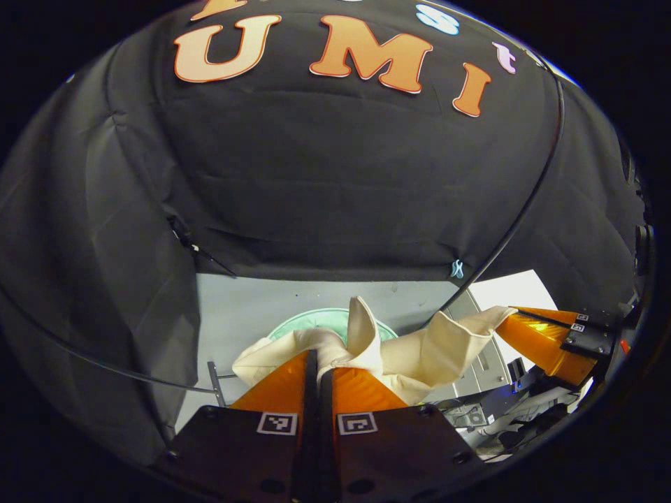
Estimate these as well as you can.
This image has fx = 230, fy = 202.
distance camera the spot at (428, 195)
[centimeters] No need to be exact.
76 cm
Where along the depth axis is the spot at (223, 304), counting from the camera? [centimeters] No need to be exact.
96 cm
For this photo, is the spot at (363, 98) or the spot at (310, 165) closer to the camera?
the spot at (363, 98)
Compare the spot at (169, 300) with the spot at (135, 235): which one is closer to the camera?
the spot at (135, 235)
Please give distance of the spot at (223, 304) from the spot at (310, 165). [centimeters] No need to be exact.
82 cm
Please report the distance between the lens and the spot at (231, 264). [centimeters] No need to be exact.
100 cm
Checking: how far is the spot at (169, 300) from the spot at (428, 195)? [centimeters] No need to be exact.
112 cm
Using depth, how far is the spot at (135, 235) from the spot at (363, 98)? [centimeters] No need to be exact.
88 cm
